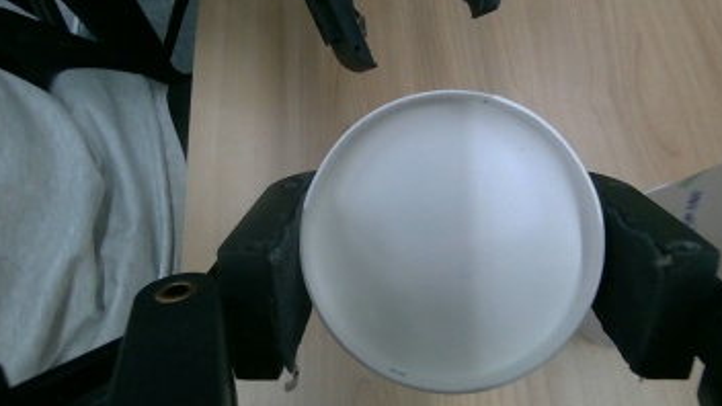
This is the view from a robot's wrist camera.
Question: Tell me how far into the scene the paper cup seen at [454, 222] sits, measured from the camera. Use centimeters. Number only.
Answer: 8.0

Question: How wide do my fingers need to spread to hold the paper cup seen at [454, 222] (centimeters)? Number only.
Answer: 5.2

